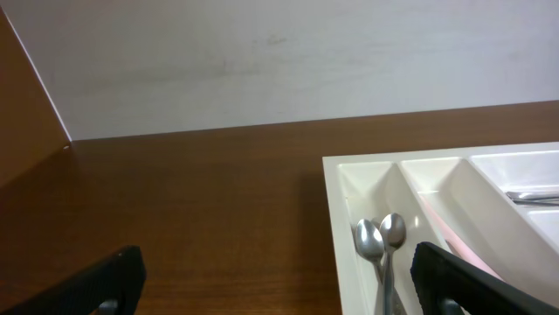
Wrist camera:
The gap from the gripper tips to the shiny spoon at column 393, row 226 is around 24 centimeters.
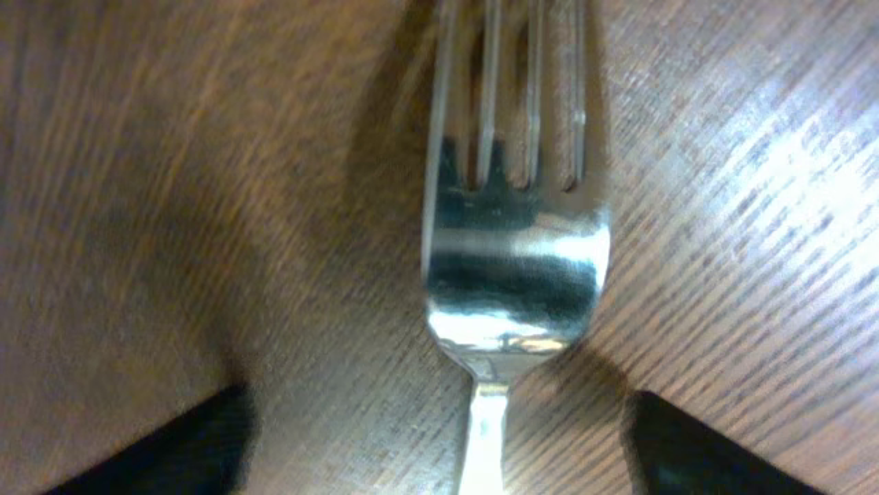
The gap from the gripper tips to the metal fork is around 5 centimeters.
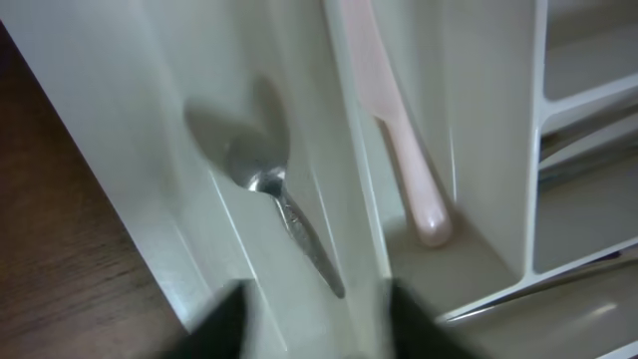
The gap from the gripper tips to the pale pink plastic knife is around 11 centimeters.
